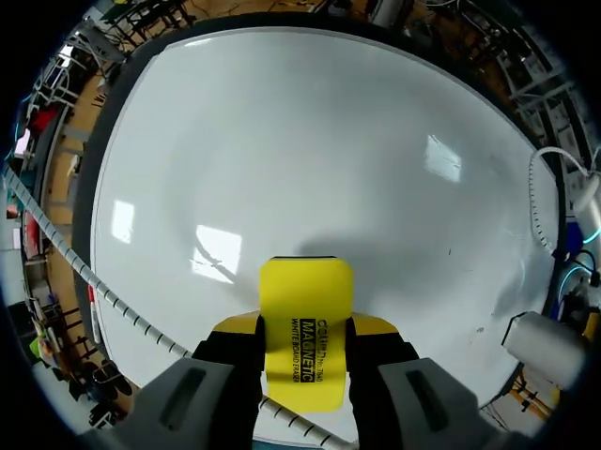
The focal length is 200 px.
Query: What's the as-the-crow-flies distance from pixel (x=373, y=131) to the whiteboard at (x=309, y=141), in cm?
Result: Somewhere around 5.9 cm.
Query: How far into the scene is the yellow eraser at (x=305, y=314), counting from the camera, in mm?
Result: About 95 mm.
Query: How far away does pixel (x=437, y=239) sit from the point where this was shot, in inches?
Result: 6.1 in.
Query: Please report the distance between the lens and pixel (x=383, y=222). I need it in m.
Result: Around 0.156 m.
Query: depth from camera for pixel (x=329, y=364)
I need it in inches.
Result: It's 3.5 in away.
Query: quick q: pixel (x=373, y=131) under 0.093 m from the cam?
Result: No
